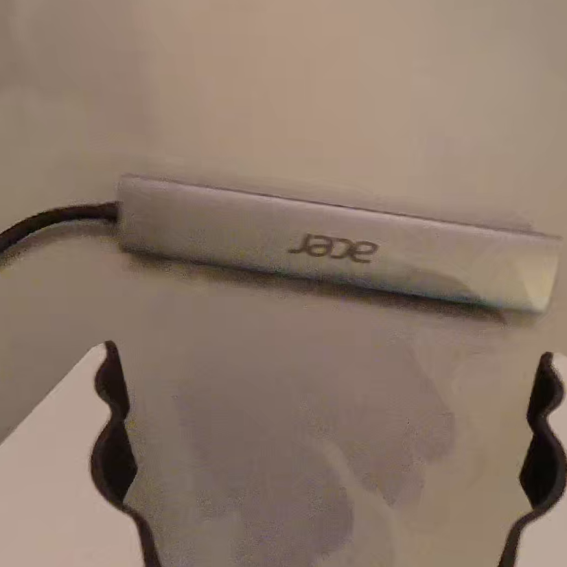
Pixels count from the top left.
nearer the camera, the spot at <553, 491> or the spot at <502, 532>:
The spot at <553, 491>.
measured depth of the spot at <202, 172>:
18 cm.
the spot at <337, 14> rearward offset from the spot at <362, 543>:
4 cm.
